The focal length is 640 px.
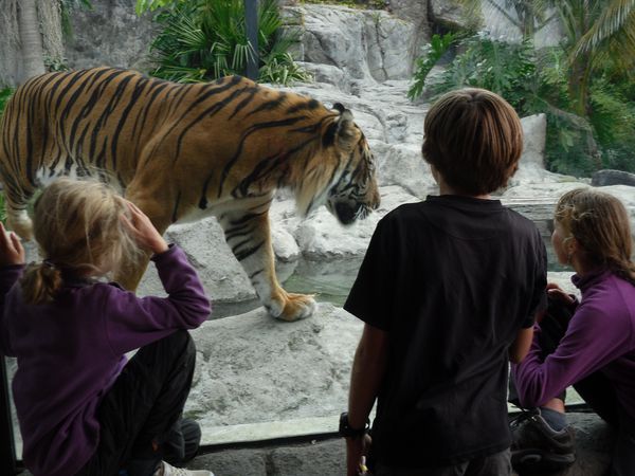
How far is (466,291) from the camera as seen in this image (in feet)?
3.27

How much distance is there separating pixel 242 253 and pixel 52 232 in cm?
135

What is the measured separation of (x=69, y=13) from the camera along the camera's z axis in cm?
137

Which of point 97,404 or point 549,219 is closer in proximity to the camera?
point 97,404

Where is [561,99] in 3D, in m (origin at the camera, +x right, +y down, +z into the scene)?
(0.89, -0.50, 2.32)

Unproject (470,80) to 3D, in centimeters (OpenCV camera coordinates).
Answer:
(58, -60, 243)

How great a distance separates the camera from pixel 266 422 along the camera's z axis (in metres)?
1.66

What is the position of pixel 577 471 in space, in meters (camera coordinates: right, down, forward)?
(0.59, 0.53, 1.45)

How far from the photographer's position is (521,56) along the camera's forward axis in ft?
7.68

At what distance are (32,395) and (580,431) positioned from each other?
126 centimetres

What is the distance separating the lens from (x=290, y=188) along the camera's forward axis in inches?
82.1

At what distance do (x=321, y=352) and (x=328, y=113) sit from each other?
0.79 metres

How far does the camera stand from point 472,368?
1.02m

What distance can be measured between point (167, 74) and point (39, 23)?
1.32 feet

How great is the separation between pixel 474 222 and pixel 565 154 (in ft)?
4.62

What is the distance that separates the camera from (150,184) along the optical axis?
6.29 feet

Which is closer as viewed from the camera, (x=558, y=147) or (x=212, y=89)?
(x=212, y=89)

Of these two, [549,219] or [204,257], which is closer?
[549,219]

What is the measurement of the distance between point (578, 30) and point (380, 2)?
1.78 meters

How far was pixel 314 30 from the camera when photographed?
2.40 m

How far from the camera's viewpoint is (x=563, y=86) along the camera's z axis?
2.30m

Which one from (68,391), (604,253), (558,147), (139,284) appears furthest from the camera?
(558,147)

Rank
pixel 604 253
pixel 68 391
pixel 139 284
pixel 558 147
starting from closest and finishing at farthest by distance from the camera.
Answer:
pixel 68 391
pixel 604 253
pixel 139 284
pixel 558 147
